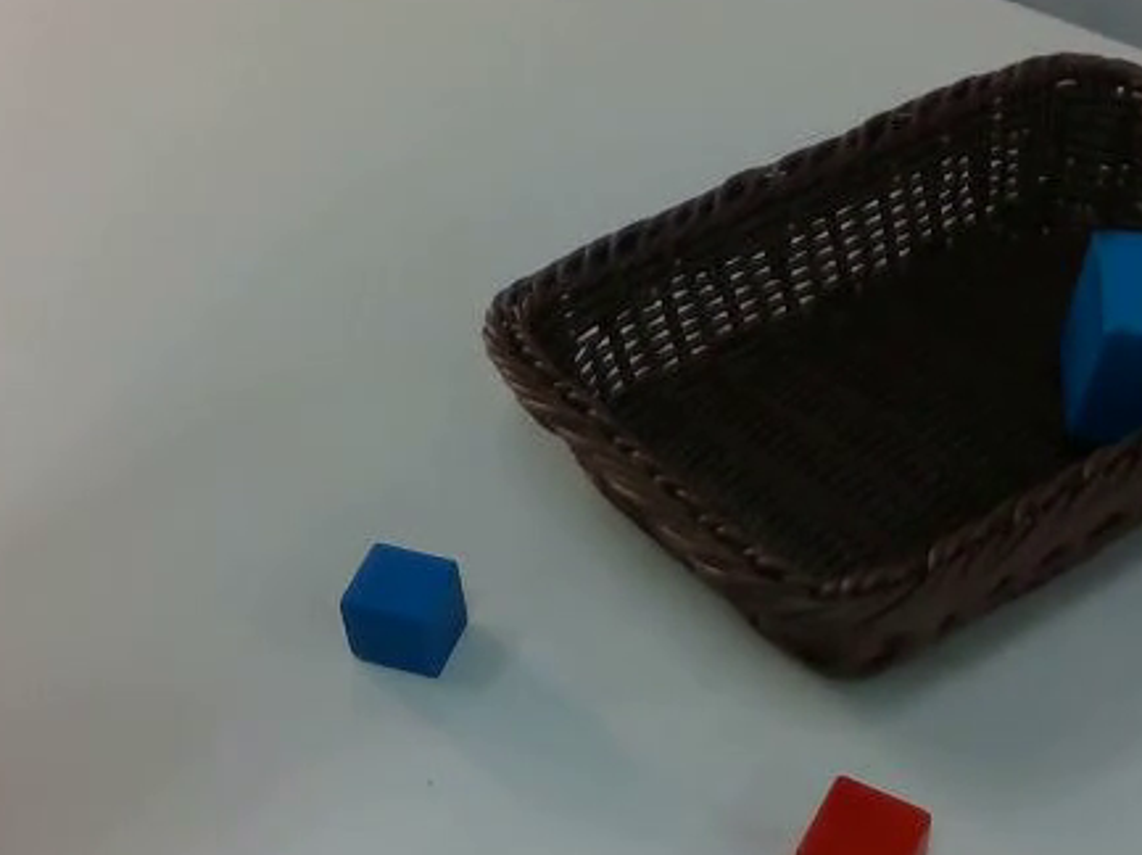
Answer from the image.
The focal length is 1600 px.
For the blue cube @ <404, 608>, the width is 4 cm.
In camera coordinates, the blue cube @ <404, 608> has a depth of 49 cm.
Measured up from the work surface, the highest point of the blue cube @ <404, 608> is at 3 cm.
